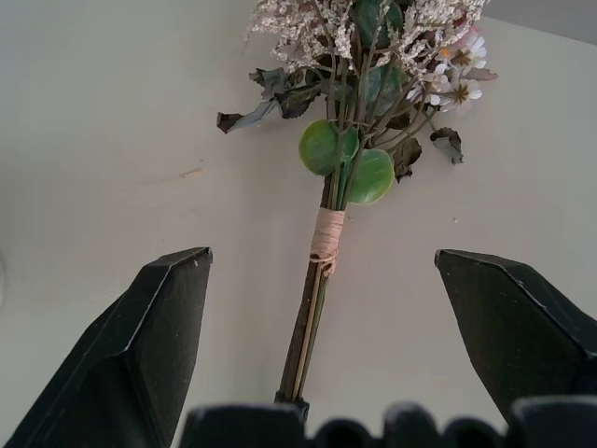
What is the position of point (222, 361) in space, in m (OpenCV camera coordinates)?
(-0.034, 0.065, 0.174)

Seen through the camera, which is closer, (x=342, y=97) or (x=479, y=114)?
(x=342, y=97)

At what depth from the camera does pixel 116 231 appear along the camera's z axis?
186 millimetres

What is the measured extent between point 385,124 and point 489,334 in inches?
4.39

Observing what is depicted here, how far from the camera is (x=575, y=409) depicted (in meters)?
0.05

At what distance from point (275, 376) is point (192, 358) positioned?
9.5 cm

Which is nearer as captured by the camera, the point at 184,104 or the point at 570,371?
the point at 570,371

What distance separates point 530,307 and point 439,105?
0.468 ft

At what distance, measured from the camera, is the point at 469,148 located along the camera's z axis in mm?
211

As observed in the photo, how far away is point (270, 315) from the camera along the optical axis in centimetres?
18.0

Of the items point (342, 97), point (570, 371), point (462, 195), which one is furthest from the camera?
point (462, 195)

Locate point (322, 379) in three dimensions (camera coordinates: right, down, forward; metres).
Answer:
(0.013, 0.074, 0.174)

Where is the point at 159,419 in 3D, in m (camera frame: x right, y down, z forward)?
(-0.025, 0.036, 0.067)

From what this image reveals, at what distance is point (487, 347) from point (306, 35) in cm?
14.2

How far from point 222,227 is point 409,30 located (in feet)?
0.41

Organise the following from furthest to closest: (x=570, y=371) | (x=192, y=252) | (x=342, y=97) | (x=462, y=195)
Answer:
(x=462, y=195), (x=342, y=97), (x=192, y=252), (x=570, y=371)

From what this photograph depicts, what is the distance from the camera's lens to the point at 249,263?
0.19 m

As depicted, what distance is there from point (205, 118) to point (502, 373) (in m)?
0.18

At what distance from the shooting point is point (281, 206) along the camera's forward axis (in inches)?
7.66

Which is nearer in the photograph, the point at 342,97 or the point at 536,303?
the point at 536,303

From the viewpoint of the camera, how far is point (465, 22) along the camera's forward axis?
0.16 meters

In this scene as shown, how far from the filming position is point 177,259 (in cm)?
8.5

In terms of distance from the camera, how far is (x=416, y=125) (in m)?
0.18
